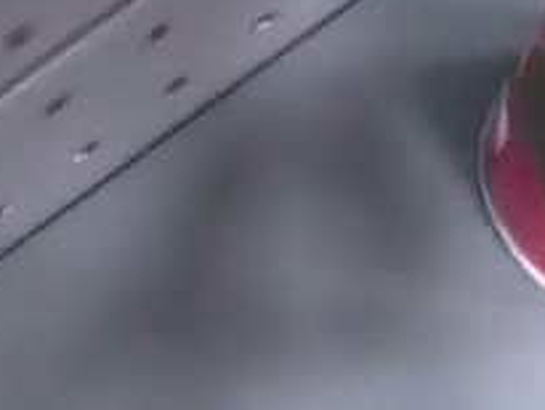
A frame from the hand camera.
(1) In this picture, how far from the camera is the spot at (519, 27)?
Solution: 8.1 inches
(2) Where along the depth axis is the spot at (208, 352), counting from the camera?
Solution: 7.2 inches
(3) What's the depth to the spot at (291, 155)?
Solution: 7.7 inches
